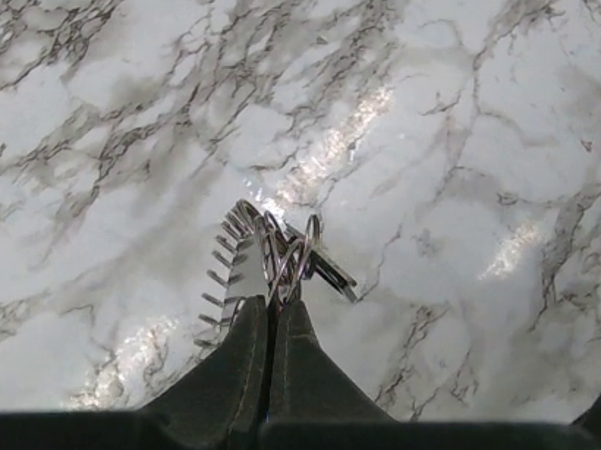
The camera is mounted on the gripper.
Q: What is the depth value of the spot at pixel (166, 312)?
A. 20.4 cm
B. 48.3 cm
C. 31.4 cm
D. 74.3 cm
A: C
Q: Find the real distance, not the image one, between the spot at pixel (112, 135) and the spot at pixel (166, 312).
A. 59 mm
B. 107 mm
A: B
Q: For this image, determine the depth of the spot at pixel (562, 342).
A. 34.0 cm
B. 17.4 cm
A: A
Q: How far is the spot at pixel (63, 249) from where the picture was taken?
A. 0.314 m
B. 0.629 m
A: A
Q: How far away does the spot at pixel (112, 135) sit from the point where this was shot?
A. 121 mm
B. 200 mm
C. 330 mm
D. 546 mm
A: C
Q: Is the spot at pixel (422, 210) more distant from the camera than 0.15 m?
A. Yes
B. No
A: A
